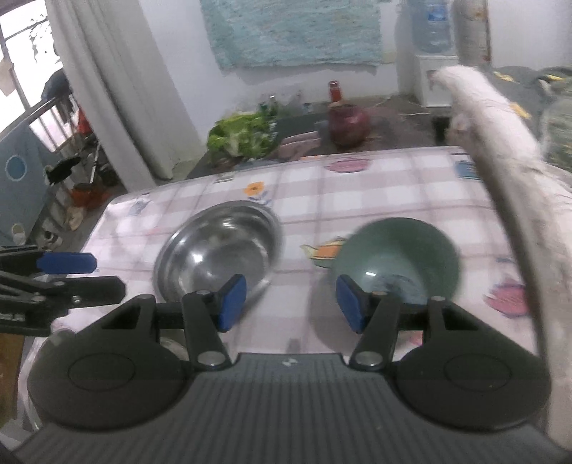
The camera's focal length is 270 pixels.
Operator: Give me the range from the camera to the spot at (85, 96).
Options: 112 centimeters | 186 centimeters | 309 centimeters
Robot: 112 centimeters
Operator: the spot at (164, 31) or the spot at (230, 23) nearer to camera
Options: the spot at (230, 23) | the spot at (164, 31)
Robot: the spot at (164, 31)
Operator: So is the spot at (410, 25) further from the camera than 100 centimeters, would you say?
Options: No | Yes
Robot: Yes
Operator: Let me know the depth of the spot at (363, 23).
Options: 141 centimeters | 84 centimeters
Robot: 141 centimeters
